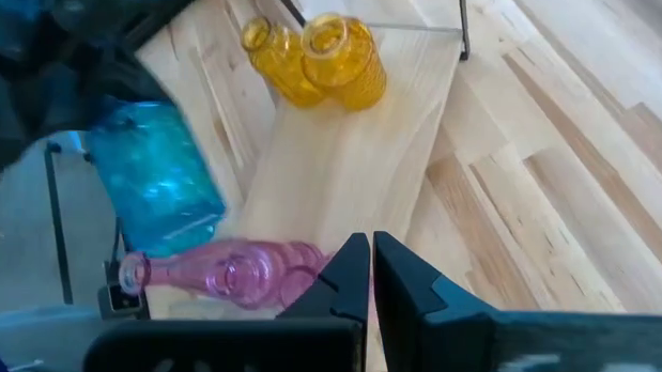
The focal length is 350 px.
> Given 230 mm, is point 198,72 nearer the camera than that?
no
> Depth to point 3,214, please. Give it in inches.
Roughly 94 in from the viewpoint.
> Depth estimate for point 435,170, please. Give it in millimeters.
385 mm, roughly.
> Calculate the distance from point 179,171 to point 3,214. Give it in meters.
About 3.05 m, straight-line.
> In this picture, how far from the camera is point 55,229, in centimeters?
Point 55,229 sits about 211 cm away.
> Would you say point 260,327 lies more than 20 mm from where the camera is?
yes
